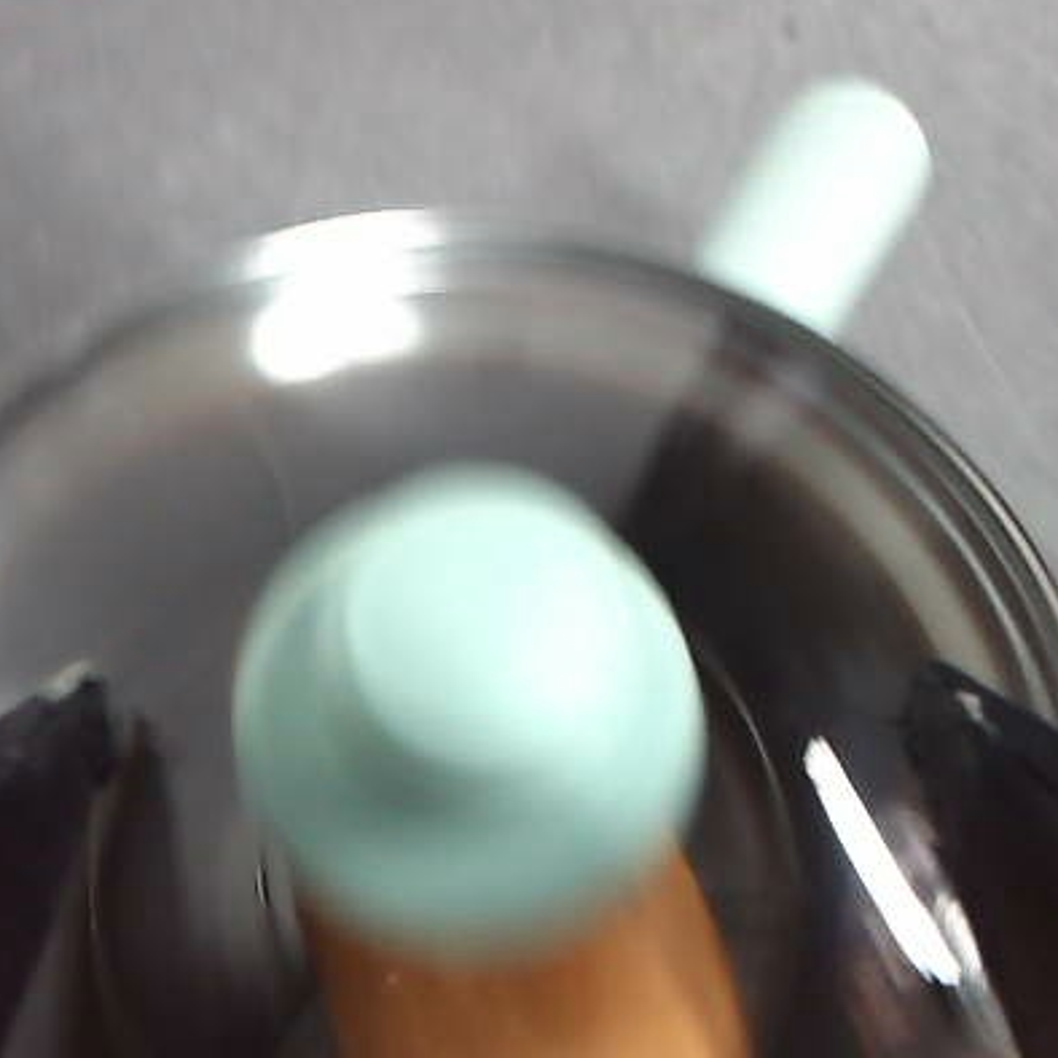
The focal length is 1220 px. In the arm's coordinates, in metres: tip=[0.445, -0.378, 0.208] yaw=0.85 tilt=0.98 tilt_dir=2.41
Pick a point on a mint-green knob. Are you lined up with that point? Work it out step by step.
Mint-green knob: at (468, 707)
Where the gripper would land if lowered vertically: (518, 707)
Error right in the picture ~ -0.005 m
Error up in the picture ~ -0.006 m
Picture right, in the arm's axes = (cos(yaw), sin(yaw)) = (cos(0.85), sin(0.85)) = (0.660, 0.751)
Picture up, in the arm's axes = (-sin(yaw), cos(yaw)) = (-0.751, 0.660)
Move = error right * picture right + error up * picture up = -0.005 * (0.660, 0.751) + (-0.006) * (-0.751, 0.660) = (0.001, -0.008) m
Target = tip + move = (0.445, -0.378) + (0.001, -0.008) = (0.446, -0.386) m
Distance to move = sqrt(0.001**2 + (-0.008)**2) = 0.008 m
Lined up (within 0.02 m)? 0.008 < 0.02, so yes
